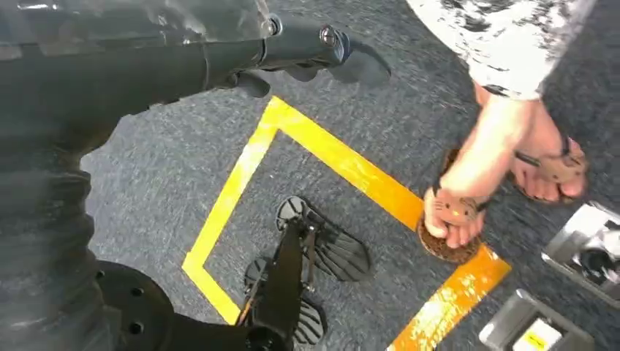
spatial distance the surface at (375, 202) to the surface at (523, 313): 252 mm.
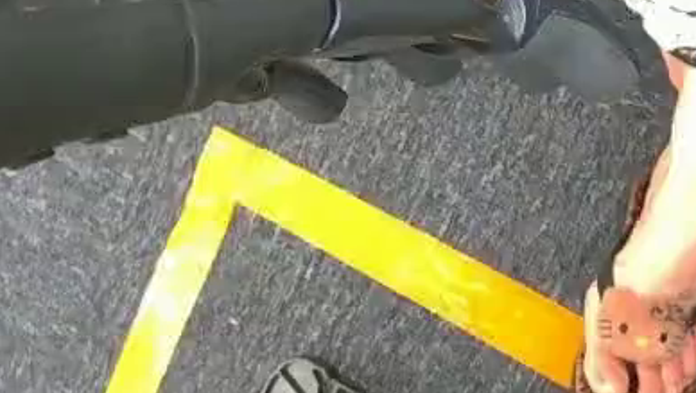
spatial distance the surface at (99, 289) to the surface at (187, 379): 117 mm.
